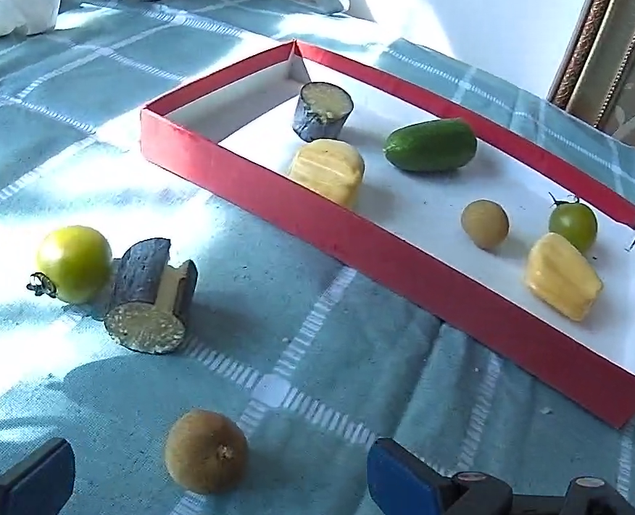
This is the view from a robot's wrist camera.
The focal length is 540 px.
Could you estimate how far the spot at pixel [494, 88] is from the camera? 54.4 centimetres
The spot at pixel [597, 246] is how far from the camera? 35.8 centimetres
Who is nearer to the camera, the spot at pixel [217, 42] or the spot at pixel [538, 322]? the spot at pixel [538, 322]
